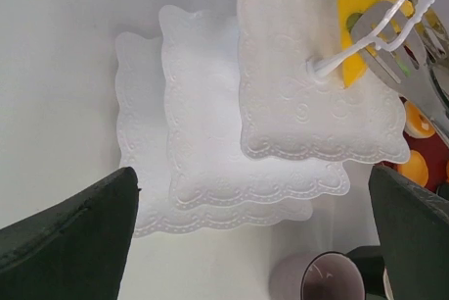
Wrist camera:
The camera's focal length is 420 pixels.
Operator: Tell me the distance between the camera and the mauve mug at [315, 286].
Robot: Approx. 54.8 centimeters
Operator: Relative to the gripper, is the mauve mug at [315, 286] on the left? Write 1 for yes and 0 for no.
Robot: 0
